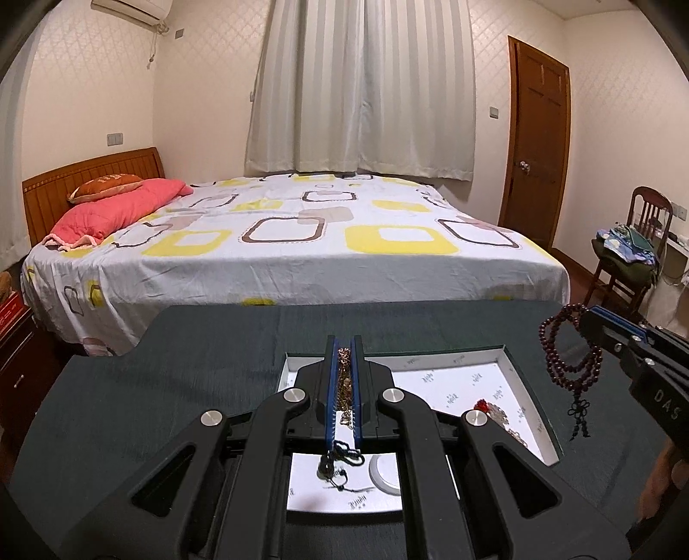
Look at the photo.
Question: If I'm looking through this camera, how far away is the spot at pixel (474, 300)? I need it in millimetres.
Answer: Around 550 millimetres.

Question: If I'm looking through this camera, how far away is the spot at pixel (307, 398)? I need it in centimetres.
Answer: Its depth is about 7.4 centimetres.

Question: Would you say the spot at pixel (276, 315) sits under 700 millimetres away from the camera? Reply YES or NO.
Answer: YES

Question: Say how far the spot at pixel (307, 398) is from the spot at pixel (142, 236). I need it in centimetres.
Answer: Just about 94.0 centimetres.

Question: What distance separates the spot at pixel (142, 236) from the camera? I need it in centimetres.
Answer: About 70.2 centimetres.

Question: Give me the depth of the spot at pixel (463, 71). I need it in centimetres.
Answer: 136.9 centimetres or so.

